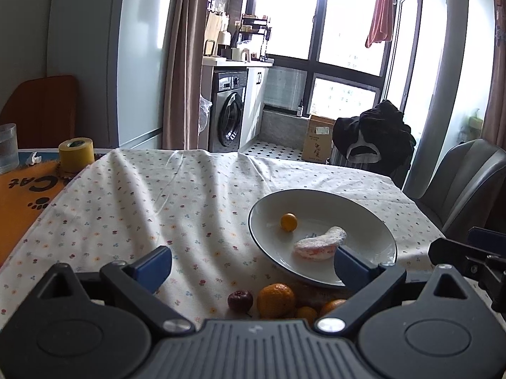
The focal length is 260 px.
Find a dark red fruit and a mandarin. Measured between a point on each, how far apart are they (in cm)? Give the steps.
Dark red fruit: pixel (240, 300), depth ~ 24.2 cm
Mandarin: pixel (275, 300), depth ~ 23.5 cm
Gap across the image ~ 3.4 cm
Depth gap = 24.2 - 23.5 = 0.7 cm
Distance = sqrt(gap across the image**2 + depth gap**2) = sqrt(3.4**2 + 0.7**2) = 3.5 cm
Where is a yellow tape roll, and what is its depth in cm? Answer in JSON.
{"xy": [75, 155], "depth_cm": 44.0}
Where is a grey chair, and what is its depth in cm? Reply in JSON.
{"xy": [470, 176], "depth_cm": 89.7}
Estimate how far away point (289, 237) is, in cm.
36.3
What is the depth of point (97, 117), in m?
0.919
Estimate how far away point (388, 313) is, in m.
0.059
